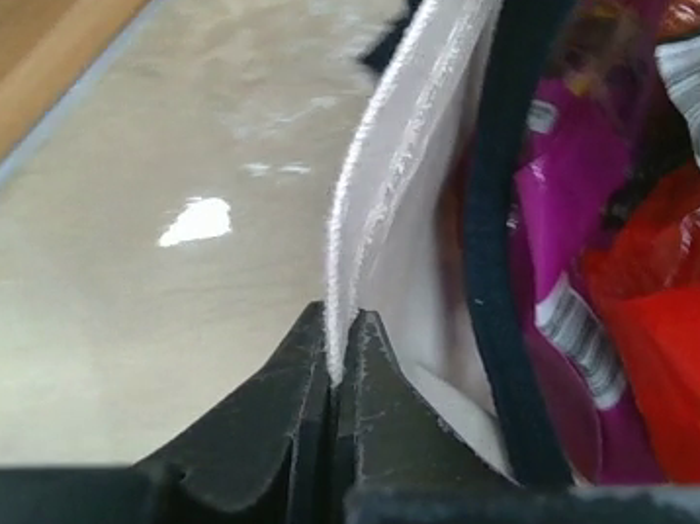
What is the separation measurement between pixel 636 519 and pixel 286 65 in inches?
12.48

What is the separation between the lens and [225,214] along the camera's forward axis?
331 mm

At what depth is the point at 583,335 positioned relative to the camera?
0.756 feet

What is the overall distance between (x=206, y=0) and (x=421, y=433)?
0.29 meters

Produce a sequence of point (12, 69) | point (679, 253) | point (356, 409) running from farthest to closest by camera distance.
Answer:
point (12, 69) → point (679, 253) → point (356, 409)

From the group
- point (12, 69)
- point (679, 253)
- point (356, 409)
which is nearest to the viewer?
point (356, 409)

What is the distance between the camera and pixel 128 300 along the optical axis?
329mm

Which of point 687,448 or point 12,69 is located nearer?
point 687,448

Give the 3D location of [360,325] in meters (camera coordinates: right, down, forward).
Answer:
(0.002, 0.010, 0.129)

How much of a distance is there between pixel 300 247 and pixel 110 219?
82 mm

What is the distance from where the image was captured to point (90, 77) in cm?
32.9

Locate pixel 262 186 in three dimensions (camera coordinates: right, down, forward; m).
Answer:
(-0.037, -0.033, 0.331)

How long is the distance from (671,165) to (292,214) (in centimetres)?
16.3

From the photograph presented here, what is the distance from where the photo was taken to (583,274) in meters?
0.22

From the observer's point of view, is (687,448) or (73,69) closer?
(687,448)

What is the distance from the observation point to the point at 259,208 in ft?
1.09

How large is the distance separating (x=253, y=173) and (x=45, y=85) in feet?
0.31

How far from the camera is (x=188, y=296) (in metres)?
0.33

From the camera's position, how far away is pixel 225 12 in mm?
332

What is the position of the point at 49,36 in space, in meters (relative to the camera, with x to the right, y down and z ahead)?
(-0.127, -0.096, 0.320)

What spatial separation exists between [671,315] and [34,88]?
0.26 m

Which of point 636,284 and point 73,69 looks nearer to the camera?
point 636,284

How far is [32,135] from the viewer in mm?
327
